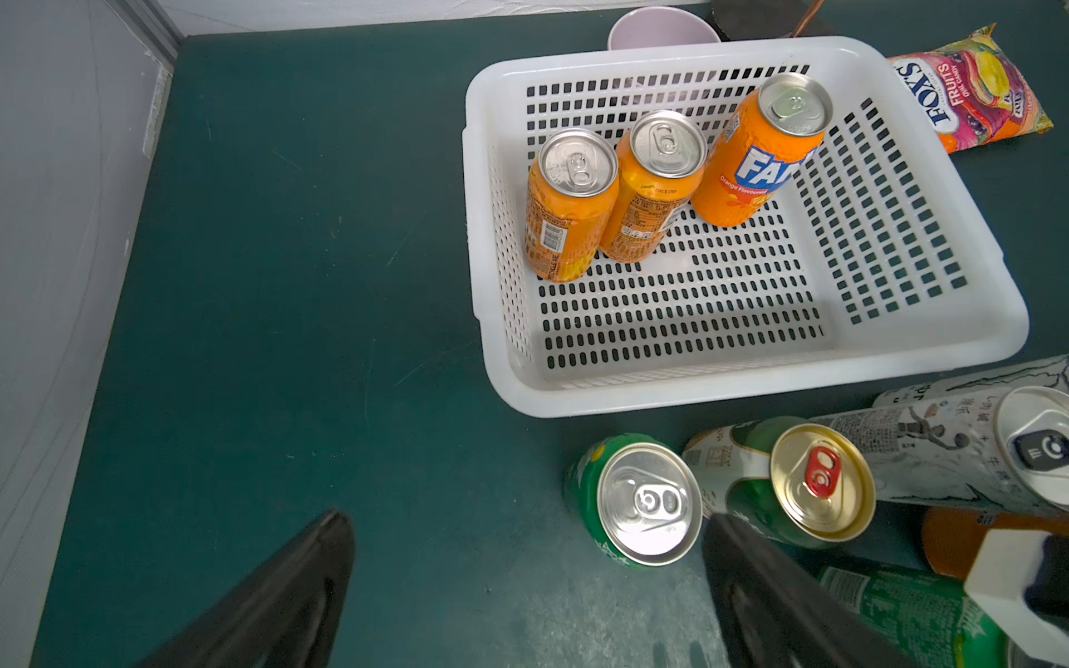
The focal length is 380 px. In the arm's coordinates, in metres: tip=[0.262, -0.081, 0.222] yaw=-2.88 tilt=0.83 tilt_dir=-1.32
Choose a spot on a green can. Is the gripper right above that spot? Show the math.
Green can: pixel (632, 492)
Going straight down, the gripper lands at: (523, 493)
Gap right in the picture ≈ 0.056 m
Gap up in the picture ≈ 0.005 m
Picture right, in the arm's axes = (cos(yaw), sin(yaw)) = (cos(-2.88), sin(-2.88)) = (-0.966, -0.259)
Picture up, in the arm's axes = (-sin(yaw), cos(yaw)) = (0.259, -0.966)
Move = gap right × picture right + gap up × picture up = 0.056 × (-0.966, -0.259) + 0.005 × (0.259, -0.966) = (-0.053, -0.019) m
Target = tip + move = (0.262, -0.081) + (-0.053, -0.019) = (0.209, -0.100) m
Length of the move = √((-0.053)² + (-0.019)²) = 0.056 m
Lined up (within 0.02 m)? 0.056 ≥ 0.02, so no
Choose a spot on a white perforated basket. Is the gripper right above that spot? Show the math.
White perforated basket: pixel (859, 284)
Going straight down, the gripper lands at: (523, 493)
Gap right in the picture ≈ 0.286 m
Gap up in the picture ≈ 0.155 m
Picture right, in the arm's axes = (cos(yaw), sin(yaw)) = (cos(-2.88), sin(-2.88)) = (-0.966, -0.259)
Picture up, in the arm's axes = (-sin(yaw), cos(yaw)) = (0.259, -0.966)
Move = gap right × picture right + gap up × picture up = 0.286 × (-0.966, -0.259) + 0.155 × (0.259, -0.966) = (-0.236, -0.224) m
Target = tip + move = (0.262, -0.081) + (-0.236, -0.224) = (0.026, -0.305) m
Length of the move = √((-0.236)² + (-0.224)²) = 0.325 m
Lined up (within 0.02 m)? 0.325 ≥ 0.02, so no
